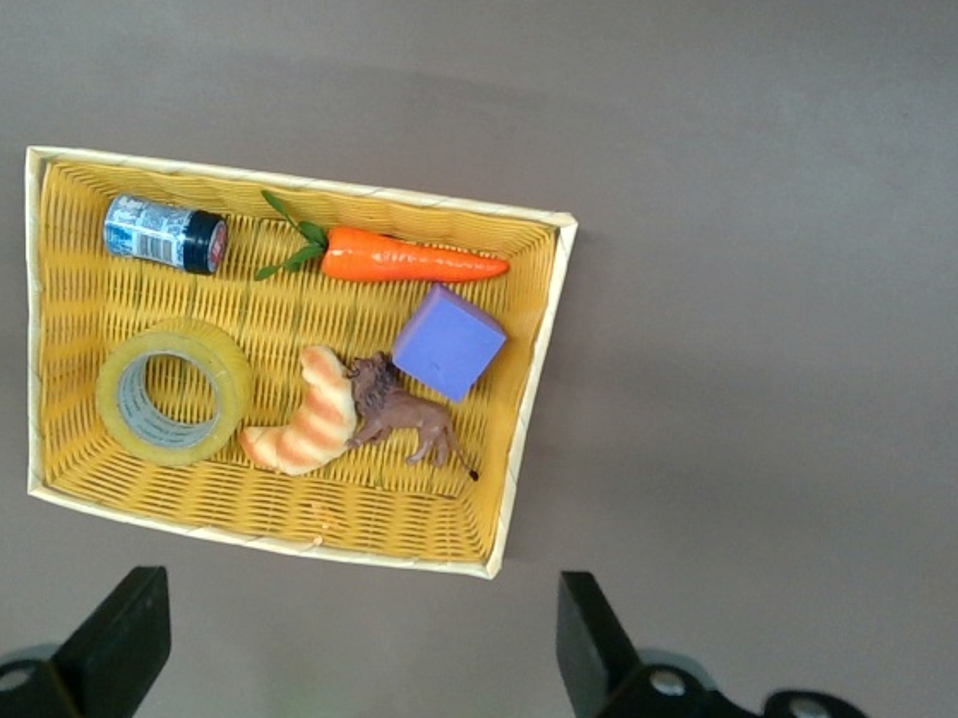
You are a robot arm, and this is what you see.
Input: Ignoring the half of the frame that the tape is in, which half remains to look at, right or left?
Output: right
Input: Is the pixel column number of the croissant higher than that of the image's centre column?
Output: no
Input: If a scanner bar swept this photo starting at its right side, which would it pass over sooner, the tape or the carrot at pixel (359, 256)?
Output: the carrot
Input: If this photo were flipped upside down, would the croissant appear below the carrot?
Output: no
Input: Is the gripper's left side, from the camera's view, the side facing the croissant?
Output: yes
